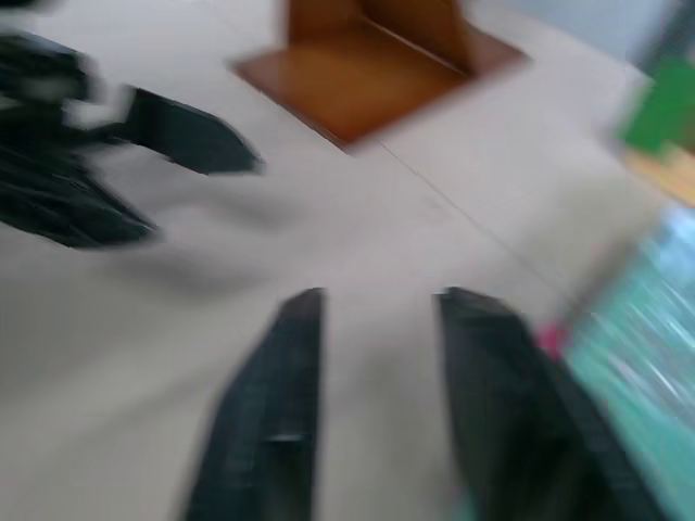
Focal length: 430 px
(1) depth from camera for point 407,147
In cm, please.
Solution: The depth is 33.8 cm.
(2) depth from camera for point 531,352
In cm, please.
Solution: The depth is 6.7 cm.
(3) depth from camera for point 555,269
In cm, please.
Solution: The depth is 27.7 cm.
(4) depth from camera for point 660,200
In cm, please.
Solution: The depth is 34.5 cm.
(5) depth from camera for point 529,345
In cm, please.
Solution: The depth is 6.8 cm.
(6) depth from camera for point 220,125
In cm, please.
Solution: The depth is 21.8 cm.
